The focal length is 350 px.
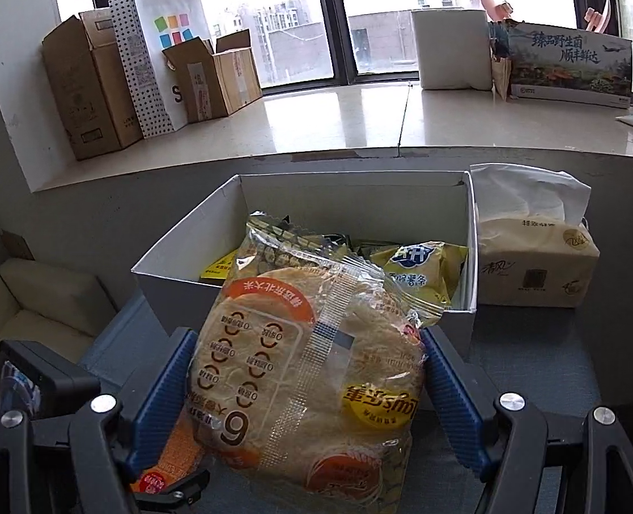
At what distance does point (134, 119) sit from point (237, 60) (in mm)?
309

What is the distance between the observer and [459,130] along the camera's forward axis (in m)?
0.425

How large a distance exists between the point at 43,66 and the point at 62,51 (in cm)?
10.9

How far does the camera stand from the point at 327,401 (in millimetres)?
92

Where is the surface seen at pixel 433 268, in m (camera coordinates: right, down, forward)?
(0.092, 0.009, 0.263)

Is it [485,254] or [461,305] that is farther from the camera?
[485,254]

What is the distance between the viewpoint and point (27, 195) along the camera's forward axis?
0.707 metres

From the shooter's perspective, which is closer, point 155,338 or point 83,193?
point 155,338

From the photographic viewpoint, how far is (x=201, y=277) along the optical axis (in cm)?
38.3

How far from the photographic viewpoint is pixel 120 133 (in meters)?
0.738

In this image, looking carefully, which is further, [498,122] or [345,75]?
[345,75]

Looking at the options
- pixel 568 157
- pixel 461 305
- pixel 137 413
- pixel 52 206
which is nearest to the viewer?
pixel 137 413

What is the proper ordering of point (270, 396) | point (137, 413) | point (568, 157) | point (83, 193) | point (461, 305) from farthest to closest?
point (83, 193) > point (568, 157) > point (461, 305) > point (270, 396) > point (137, 413)

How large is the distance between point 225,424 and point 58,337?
1.035 m

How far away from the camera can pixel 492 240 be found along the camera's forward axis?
30.4 centimetres

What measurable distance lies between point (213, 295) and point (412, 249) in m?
0.163

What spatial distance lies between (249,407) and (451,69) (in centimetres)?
75.2

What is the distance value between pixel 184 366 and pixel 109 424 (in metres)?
0.036

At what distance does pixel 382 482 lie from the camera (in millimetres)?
86

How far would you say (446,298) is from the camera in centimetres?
25.8

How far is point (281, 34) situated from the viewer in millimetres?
856

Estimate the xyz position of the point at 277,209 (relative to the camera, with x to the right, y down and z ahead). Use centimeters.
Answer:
(-5.0, -6.1, 44.4)

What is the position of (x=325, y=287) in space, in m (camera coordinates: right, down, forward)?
(0.003, 0.010, 0.113)
